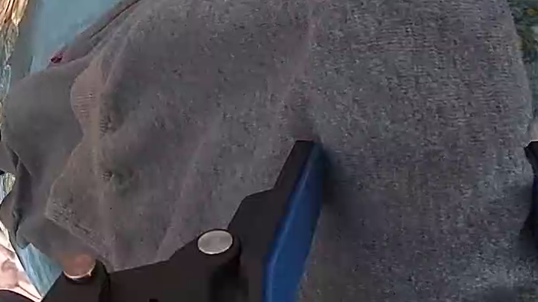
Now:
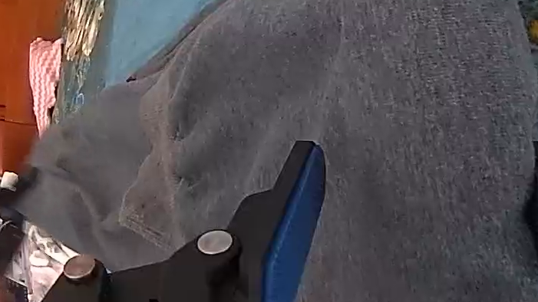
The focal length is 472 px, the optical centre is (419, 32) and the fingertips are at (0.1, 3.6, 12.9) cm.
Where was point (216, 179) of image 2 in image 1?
[148, 178]
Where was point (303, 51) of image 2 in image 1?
[251, 47]
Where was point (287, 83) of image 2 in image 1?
[229, 80]
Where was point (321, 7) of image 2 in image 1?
[277, 0]
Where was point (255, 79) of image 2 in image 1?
[195, 72]
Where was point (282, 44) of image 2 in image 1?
[227, 37]
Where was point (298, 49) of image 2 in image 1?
[245, 44]
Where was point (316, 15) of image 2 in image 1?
[269, 9]
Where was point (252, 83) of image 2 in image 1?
[191, 76]
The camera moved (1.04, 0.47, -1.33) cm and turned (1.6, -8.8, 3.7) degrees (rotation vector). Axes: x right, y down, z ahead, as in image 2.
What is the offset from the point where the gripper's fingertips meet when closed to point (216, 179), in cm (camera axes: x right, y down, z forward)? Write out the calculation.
In image 1: (148, 178)
Lens distortion: too large to triangulate
Depth: about 17.0 cm
Right of the camera: about -8.1 cm
Down from the camera: about 5.9 cm
Offset = (right, down, depth) - fingertips = (-8.1, 5.9, 17.0) - (0.1, 3.6, 12.9) = (-8.2, 2.3, 4.1) cm
Would the fingertips close on that exact spot? no
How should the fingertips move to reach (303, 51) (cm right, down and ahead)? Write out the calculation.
In image 1: (251, 47)
Lens distortion: too large to triangulate
Depth: about 15.3 cm
Right of the camera = (x - centre x) * depth / focal length = (303 - 419) * 15.3 / 472 = -3.8 cm
Down from the camera = (y - centre y) * depth / focal length = (51 - 32) * 15.3 / 472 = 0.6 cm
Offset = (right, down, depth) - fingertips = (-3.8, 0.6, 15.3) - (0.1, 3.6, 12.9) = (-3.9, -3.0, 2.4) cm
Would the fingertips close on that exact spot? no
